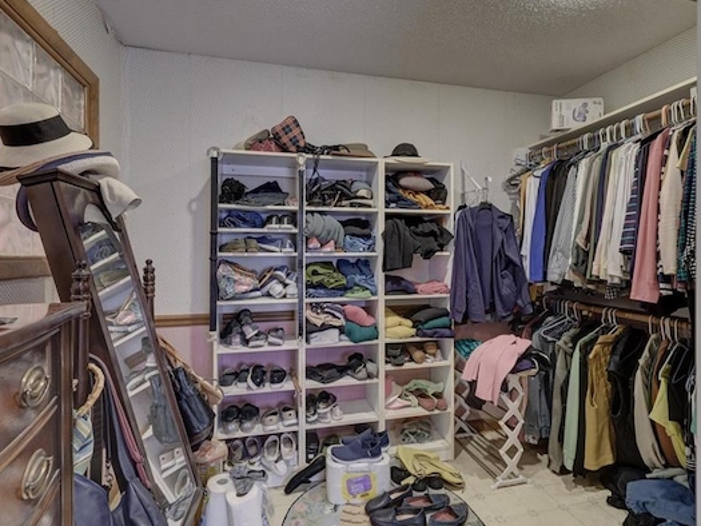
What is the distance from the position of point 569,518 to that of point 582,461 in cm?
30

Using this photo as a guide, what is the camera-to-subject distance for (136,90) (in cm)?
226

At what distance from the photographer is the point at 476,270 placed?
7.64ft

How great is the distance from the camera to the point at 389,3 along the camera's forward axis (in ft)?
5.93

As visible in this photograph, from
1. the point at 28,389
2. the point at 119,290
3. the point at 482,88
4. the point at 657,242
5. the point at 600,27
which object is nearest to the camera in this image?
the point at 28,389

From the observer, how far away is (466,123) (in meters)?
2.75

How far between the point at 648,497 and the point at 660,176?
140 centimetres

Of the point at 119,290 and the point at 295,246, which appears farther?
the point at 295,246

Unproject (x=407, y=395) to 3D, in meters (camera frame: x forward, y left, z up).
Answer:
(2.44, -0.36, -0.83)

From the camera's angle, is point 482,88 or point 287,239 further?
point 482,88

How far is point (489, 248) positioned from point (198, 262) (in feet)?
5.76

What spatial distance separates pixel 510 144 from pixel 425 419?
2045 mm

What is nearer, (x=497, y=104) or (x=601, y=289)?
(x=601, y=289)

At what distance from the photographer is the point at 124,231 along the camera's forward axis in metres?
1.41

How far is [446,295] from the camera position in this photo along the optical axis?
7.95ft

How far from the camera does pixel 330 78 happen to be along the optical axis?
2526mm

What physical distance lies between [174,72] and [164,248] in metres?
1.03

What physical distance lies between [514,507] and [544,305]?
1260 millimetres

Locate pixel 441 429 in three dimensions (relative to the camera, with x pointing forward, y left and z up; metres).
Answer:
(2.46, -0.58, -1.05)

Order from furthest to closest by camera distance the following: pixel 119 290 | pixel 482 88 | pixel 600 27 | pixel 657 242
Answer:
pixel 482 88
pixel 600 27
pixel 657 242
pixel 119 290

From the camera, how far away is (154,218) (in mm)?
2309

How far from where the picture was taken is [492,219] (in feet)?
7.73

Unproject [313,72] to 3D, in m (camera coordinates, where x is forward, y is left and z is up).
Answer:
(2.49, 0.24, 1.22)
